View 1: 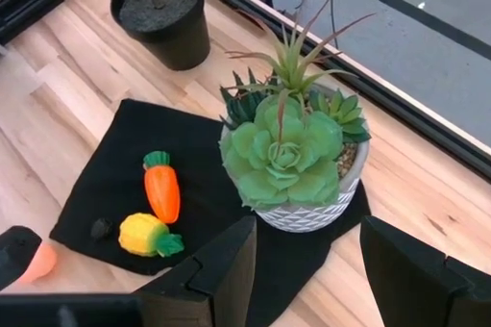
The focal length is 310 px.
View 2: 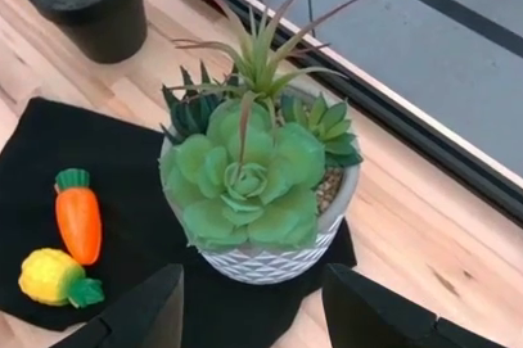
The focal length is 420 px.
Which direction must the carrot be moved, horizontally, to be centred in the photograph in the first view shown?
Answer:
right
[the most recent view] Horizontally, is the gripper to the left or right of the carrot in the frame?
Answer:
right
